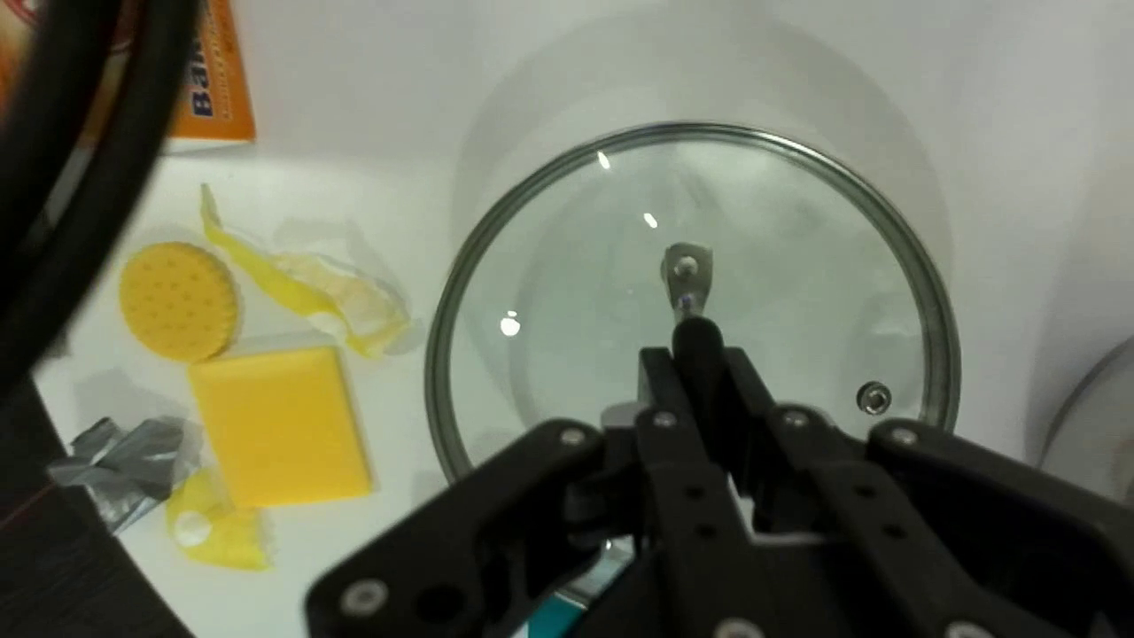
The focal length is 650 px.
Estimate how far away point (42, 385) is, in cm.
28.2
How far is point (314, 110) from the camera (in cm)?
23.3
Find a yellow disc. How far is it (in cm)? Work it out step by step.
Pixel: (174, 286)
Opposite edges: (178, 243), (178, 360)
Size in the image = 360 − 243 = 117 px
Actual size ≈ 4.8 cm
Distance from the camera = focal length × actual size ÷ size in the image = 650 × 4.8 ÷ 117 = 26.7 cm
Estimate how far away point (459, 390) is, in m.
0.253
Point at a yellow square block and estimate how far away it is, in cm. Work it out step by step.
Pixel: (273, 401)
Opposite edges: (259, 354), (300, 502)
Size in the image = √((300 − 259)² + (502 − 354)²) = 154 px
Actual size ≈ 6.6 cm
Distance from the camera = focal length × actual size ÷ size in the image = 650 × 6.6 ÷ 154 = 27.9 cm
